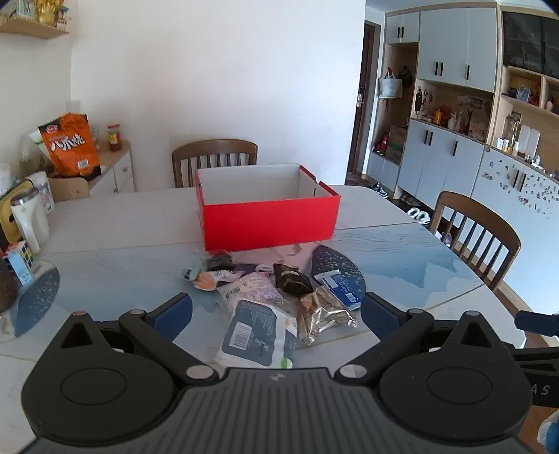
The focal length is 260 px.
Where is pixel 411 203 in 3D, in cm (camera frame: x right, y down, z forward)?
(151.2, -32.9, 264.6)

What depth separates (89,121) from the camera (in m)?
1.035

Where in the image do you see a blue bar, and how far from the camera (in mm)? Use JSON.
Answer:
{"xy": [339, 286], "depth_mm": 429}

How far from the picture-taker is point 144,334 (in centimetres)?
7.4

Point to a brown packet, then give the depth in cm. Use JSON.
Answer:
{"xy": [291, 281], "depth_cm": 39.5}

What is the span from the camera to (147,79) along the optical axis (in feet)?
3.392

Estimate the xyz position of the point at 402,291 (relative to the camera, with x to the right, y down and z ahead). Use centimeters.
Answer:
(23.6, 11.0, 44.4)

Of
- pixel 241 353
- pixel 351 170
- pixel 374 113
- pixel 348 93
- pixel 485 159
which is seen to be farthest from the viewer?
pixel 351 170

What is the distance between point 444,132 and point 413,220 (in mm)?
1921

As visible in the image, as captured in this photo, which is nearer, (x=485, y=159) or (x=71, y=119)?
(x=71, y=119)

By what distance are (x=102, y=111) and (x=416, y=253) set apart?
4.923 ft

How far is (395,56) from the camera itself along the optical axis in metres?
2.489

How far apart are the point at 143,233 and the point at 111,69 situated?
3.484 feet

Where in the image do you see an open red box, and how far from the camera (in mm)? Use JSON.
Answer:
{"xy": [267, 218], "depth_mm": 495}

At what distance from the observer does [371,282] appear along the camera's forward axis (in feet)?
1.523

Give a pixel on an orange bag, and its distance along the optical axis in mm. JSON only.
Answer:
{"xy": [70, 145], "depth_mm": 618}

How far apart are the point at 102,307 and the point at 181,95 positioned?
1.152 meters

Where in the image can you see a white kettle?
(29, 219)

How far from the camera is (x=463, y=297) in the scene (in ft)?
1.401

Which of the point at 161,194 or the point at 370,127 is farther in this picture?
the point at 370,127

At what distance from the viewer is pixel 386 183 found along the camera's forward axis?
295.7 centimetres

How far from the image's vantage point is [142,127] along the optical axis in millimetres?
1159

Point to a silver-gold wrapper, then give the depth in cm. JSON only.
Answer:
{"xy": [324, 314], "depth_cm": 34.3}
